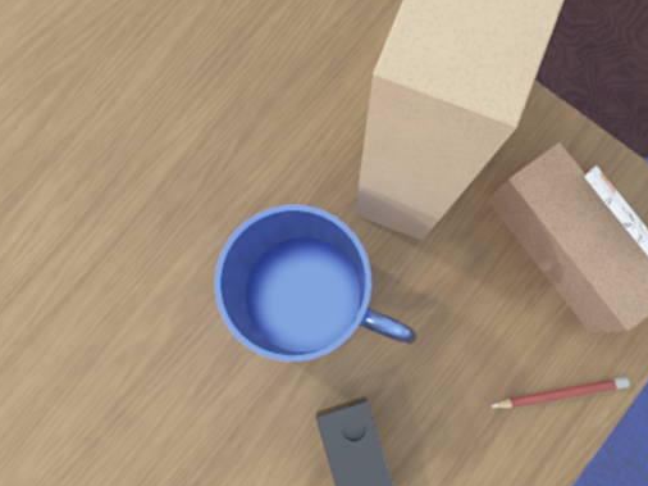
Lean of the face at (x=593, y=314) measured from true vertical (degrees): 0°
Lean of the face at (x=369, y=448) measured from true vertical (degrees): 90°
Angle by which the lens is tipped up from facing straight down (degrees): 9°
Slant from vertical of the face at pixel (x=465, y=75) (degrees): 90°
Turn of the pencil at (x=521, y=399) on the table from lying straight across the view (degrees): 10°
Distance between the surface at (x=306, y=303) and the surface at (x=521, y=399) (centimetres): 16 cm
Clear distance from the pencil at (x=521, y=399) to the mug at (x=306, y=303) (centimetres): 8 cm
